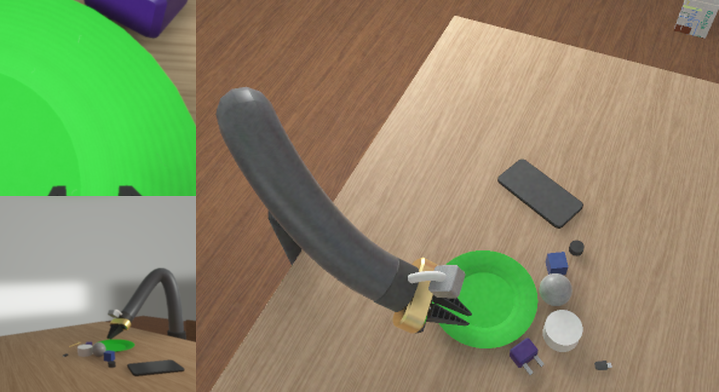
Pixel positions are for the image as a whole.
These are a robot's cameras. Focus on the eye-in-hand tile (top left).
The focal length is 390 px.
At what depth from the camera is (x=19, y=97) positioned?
14.1cm

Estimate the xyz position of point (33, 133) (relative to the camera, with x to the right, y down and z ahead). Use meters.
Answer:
(-0.023, 0.013, 0.134)

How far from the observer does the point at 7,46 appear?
148 mm

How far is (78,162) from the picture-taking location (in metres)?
0.129

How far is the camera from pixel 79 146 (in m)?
0.131

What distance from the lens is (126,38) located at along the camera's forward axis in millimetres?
144

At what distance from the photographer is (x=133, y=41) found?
0.144 meters

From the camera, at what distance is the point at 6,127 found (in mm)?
135

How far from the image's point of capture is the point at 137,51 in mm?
141

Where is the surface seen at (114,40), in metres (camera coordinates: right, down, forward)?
(0.006, -0.021, 0.144)

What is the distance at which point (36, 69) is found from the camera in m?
0.145
